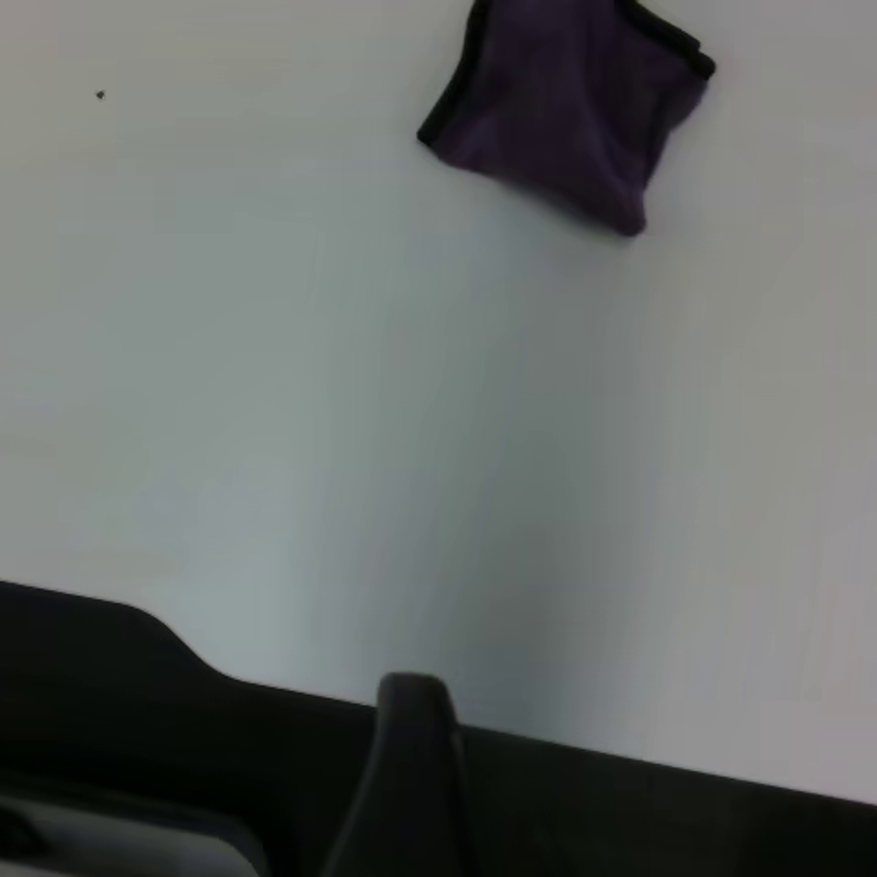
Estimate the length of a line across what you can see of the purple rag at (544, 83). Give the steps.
Physical span: about 10.6 cm
Edges: (462, 48), (667, 136)
Span in pixels = sqrt((667 - 462)^2 + (136 - 48)^2) = 223 px
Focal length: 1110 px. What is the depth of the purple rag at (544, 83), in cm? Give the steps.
Depth = focal length * physical span / span in pixels = 1110 * 10.6 / 223 = 52.8 cm
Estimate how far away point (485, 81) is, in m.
0.543
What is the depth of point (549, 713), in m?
0.528
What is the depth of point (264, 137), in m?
0.549
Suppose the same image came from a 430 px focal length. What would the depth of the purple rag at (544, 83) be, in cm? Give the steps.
Depth = focal length * physical span / span in pixels = 430 * 10.6 / 223 = 20.4 cm
